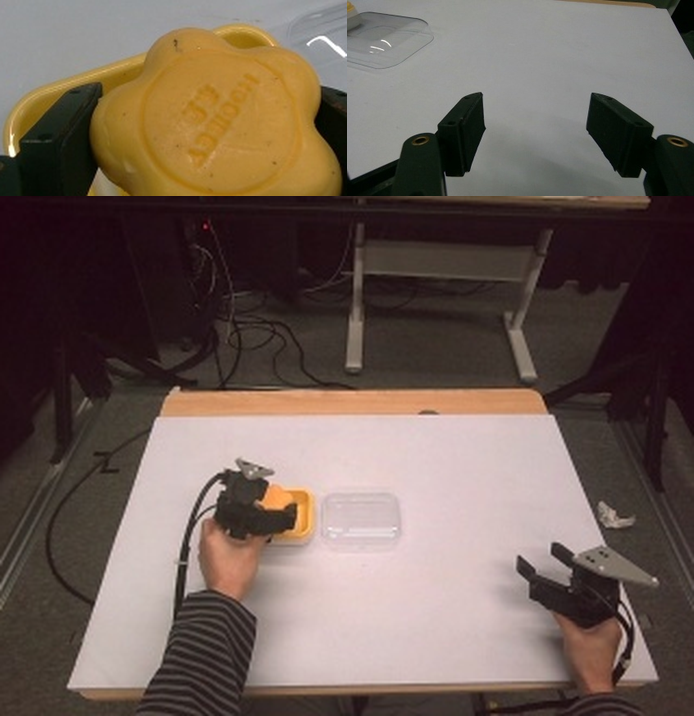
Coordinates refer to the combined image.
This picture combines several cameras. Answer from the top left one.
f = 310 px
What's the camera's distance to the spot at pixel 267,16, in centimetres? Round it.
Roughly 20 centimetres
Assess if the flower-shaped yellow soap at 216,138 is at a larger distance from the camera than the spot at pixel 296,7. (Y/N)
N
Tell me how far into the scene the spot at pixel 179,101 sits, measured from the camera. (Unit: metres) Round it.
Roughly 0.07 metres
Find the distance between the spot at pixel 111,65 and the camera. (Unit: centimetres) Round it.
Roughly 14 centimetres
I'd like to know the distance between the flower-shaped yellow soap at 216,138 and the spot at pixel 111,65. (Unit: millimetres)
Roughly 84 millimetres
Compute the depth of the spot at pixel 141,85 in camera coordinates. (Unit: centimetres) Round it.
Roughly 8 centimetres
